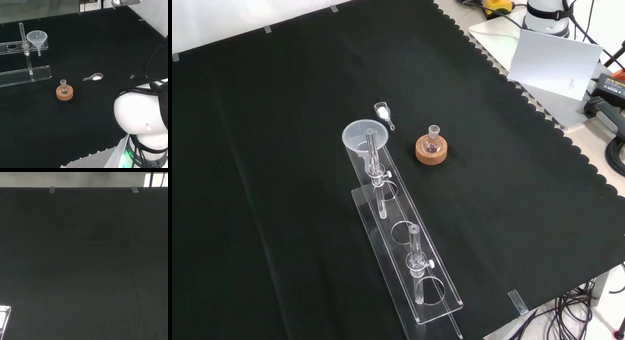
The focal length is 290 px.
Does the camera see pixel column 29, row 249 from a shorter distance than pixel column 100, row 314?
No
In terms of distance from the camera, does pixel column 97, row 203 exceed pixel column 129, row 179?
No
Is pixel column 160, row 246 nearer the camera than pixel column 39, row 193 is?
Yes
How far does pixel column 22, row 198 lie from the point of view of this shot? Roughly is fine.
99 cm
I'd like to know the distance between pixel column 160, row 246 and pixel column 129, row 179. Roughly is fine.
54 cm
